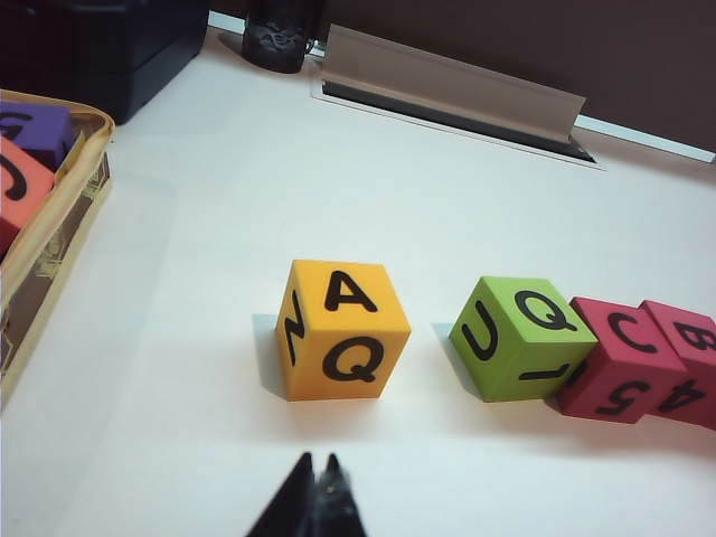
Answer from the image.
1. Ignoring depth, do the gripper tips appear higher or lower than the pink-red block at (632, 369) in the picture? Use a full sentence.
The gripper tips are lower in the picture.
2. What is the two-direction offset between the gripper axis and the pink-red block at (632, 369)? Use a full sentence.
The alignment correction needed for the pink-red block at (632, 369) in the gripper's own frame is 15.0 centimeters to the right and 10.0 centimeters down.
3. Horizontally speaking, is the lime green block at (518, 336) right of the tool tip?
yep
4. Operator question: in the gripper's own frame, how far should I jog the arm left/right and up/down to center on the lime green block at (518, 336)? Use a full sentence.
In gripper coordinates, pointing the fingers straight at the lime green block at (518, 336) calls for a shift of 8.5 centimeters to the right and 7.7 centimeters down.
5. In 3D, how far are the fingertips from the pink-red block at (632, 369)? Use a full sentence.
Right now, the pink-red block at (632, 369) is 23.5 centimeters from the gripper tips.
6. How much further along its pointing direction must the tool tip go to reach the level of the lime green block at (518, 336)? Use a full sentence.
Along the tool axis, the lime green block at (518, 336) sits beyond the tool tip by 14.8 centimeters.
